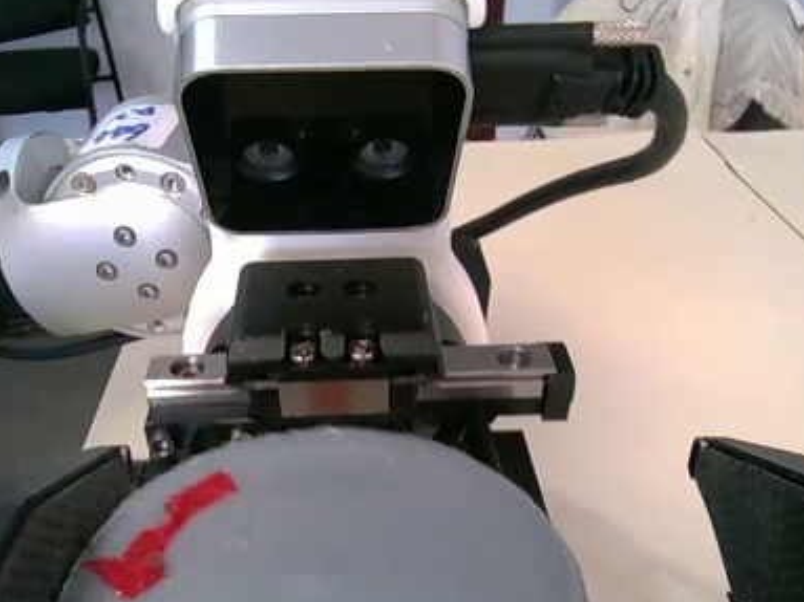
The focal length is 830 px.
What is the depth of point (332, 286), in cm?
15.5
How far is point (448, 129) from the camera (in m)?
0.129
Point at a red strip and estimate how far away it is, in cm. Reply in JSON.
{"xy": [135, 573], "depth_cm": 7.8}
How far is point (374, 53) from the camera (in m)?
0.115
